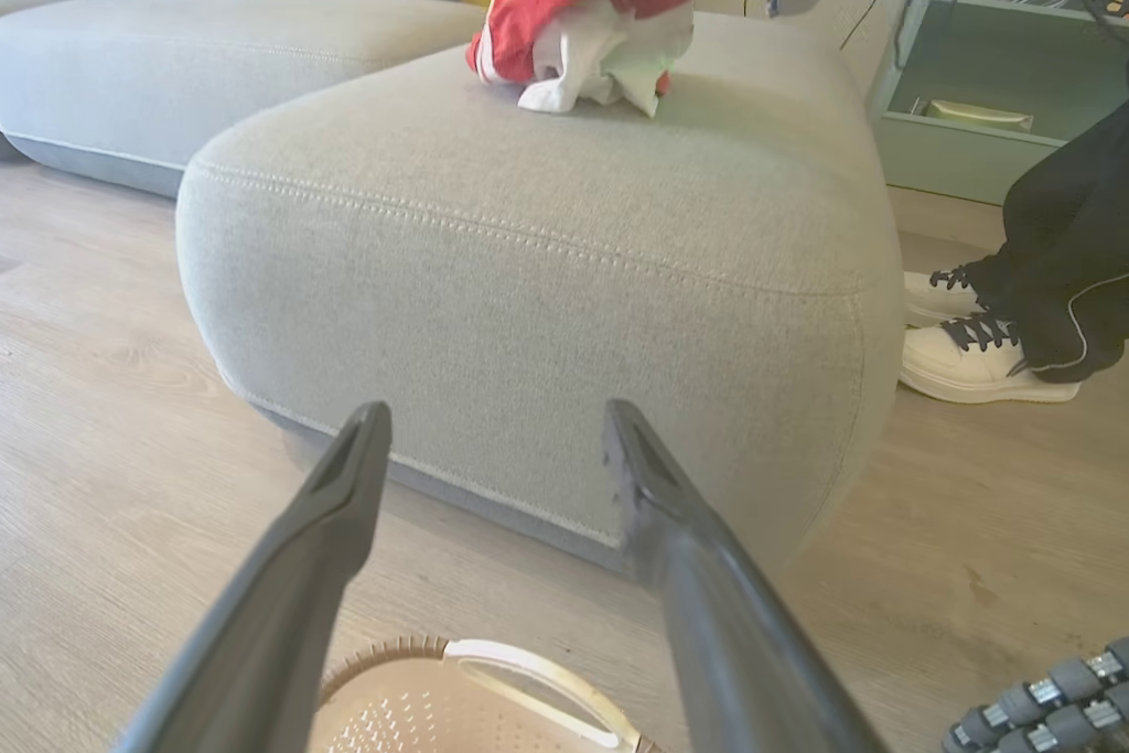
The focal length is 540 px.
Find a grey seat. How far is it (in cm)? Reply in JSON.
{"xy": [526, 279], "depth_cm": 32.9}
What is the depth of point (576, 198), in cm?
33.3
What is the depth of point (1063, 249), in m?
0.63
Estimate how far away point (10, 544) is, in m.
0.52
